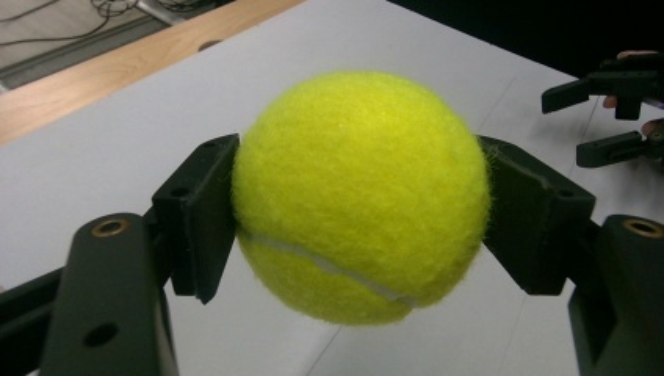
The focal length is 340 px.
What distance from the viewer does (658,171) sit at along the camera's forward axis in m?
0.338

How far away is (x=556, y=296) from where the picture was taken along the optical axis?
0.241 m

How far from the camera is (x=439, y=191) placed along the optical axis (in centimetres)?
7.9

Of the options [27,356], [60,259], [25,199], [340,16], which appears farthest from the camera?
[340,16]

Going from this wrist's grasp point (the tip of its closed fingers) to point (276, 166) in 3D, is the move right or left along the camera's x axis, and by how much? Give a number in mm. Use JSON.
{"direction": "left", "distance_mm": 18}

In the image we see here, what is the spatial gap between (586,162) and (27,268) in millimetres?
411

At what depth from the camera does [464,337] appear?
0.216 metres

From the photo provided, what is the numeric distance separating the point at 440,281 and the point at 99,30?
6.950ft

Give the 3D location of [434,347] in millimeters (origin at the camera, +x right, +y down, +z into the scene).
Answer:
(64, 99, 210)

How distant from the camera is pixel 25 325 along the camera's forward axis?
0.064m

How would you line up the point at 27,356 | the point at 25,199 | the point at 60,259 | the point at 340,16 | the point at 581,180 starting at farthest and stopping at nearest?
the point at 340,16
the point at 581,180
the point at 25,199
the point at 60,259
the point at 27,356

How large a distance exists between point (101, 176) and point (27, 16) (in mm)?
2080

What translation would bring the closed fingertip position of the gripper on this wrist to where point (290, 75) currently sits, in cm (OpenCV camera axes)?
(-5.0, -11.8, 26.5)

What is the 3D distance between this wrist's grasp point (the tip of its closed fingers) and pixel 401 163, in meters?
0.033

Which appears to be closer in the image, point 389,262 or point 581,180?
point 389,262

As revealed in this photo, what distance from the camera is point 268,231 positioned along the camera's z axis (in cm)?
8.4

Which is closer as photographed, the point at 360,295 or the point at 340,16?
the point at 360,295

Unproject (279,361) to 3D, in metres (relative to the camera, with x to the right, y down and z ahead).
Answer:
(-0.030, 0.100, 0.196)

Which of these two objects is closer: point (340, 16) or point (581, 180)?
point (581, 180)

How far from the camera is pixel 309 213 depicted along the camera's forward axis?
0.256ft

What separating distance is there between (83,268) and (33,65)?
1920 millimetres

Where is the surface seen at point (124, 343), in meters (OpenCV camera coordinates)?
(-0.030, 0.022, 0.048)

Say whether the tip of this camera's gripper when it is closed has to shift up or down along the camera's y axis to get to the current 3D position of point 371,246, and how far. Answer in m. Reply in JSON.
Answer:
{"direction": "down", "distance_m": 0.018}

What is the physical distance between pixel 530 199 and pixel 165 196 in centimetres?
8.6

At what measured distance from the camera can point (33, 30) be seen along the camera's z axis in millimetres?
1593

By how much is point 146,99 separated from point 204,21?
0.682 ft

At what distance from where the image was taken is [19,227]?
0.761 feet
